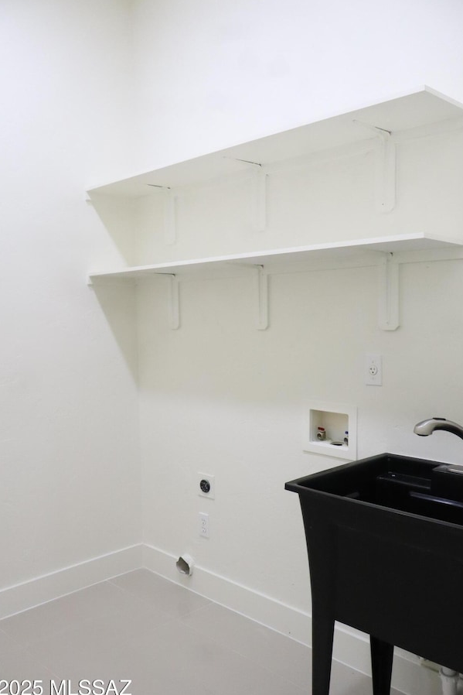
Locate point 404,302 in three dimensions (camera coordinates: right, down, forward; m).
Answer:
(0.58, -0.15, 2.01)

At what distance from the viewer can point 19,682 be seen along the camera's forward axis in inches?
83.5

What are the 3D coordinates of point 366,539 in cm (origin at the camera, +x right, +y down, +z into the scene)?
(35, 50, 157)

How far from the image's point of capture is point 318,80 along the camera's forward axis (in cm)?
223

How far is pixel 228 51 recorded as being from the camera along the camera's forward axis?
8.38 ft

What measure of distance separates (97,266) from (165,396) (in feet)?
2.34

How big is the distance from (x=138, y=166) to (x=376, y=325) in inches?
61.7

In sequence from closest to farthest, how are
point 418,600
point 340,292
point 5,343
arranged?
point 418,600 < point 340,292 < point 5,343

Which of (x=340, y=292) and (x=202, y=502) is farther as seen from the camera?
(x=202, y=502)

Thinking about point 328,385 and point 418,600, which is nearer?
point 418,600

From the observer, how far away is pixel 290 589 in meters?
2.40

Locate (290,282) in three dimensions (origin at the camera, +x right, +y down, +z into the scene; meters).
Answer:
(0.23, -0.26, 2.36)

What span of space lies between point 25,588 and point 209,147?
2.11m

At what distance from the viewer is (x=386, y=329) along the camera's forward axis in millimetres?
2057

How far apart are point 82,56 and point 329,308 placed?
1.71 m

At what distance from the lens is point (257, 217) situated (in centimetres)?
246

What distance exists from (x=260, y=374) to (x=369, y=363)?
1.74ft

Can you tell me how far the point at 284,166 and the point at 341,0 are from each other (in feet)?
1.94

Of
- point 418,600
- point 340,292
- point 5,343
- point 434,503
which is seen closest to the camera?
point 418,600

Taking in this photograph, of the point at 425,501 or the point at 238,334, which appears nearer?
the point at 425,501

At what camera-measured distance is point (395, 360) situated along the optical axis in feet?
6.70

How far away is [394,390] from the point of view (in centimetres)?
204

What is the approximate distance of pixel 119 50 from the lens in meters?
2.95
